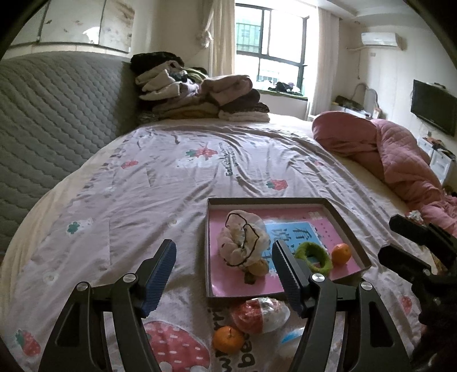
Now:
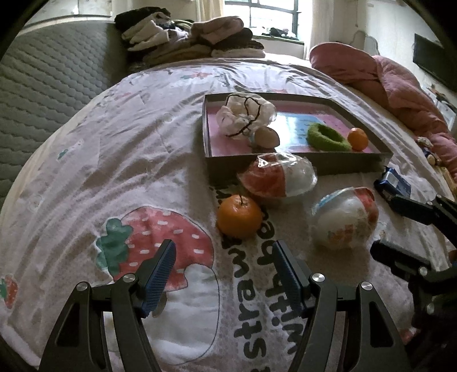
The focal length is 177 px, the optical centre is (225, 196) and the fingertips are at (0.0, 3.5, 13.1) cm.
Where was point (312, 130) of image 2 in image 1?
[300, 254]
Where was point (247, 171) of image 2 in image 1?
[237, 312]
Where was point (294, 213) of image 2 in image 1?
[268, 335]
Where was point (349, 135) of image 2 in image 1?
[333, 252]
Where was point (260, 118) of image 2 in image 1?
[255, 255]
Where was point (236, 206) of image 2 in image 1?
[226, 338]
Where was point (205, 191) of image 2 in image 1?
[204, 315]
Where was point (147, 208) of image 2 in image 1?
[161, 323]
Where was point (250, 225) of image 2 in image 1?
[235, 347]
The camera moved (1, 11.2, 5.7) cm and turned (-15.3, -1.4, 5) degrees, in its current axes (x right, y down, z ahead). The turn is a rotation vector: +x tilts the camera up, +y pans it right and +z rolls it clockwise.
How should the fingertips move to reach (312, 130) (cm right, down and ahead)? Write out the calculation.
Match in image 1: (300, 254)
Lens distortion: too large to triangulate
Estimated depth ≈ 22.8 cm
Right of the camera ≈ 13.0 cm
Down from the camera ≈ -9.8 cm
From the fingertips = (right, down, depth) − fingertips = (13.0, -9.8, 22.8) − (0.0, 3.5, 13.1) = (13.0, -13.3, 9.7) cm
Would the fingertips close on that exact spot? no
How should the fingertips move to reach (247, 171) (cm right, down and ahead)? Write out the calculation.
Match in image 1: (237, 312)
Lens distortion: too large to triangulate
Estimated depth ≈ 15.6 cm
Right of the camera = (x − centre x) × depth / focal length = (247 − 225) × 15.6 / 177 = 1.9 cm
Down from the camera = (y − centre y) × depth / focal length = (171 − 196) × 15.6 / 177 = -2.2 cm
From the fingertips = (right, down, depth) − fingertips = (1.9, -2.2, 15.6) − (0.0, 3.5, 13.1) = (1.9, -5.7, 2.5) cm
Would the fingertips close on that exact spot? no
